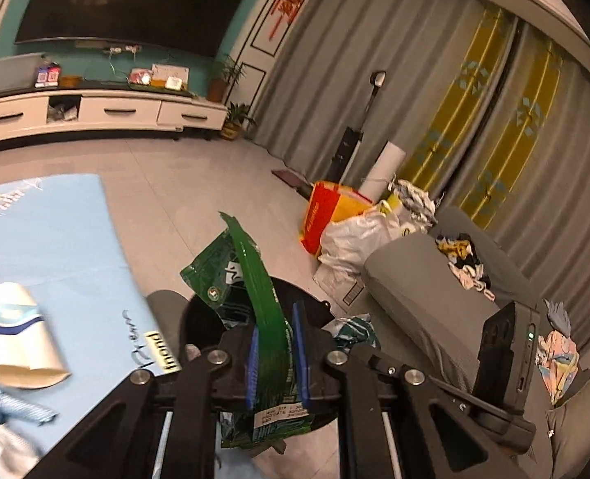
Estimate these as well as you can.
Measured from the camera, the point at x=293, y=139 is 2.29 m away.
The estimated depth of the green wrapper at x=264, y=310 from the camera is 0.11 m.
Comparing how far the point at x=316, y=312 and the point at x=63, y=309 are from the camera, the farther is the point at x=316, y=312.
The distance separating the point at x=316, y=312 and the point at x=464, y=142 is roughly 1.68 m.
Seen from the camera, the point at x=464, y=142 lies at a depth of 1.34 m.
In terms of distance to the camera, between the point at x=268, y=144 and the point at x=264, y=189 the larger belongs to the point at x=268, y=144.
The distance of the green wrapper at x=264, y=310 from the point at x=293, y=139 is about 2.39 m.
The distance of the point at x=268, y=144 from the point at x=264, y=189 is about 1.01 m.
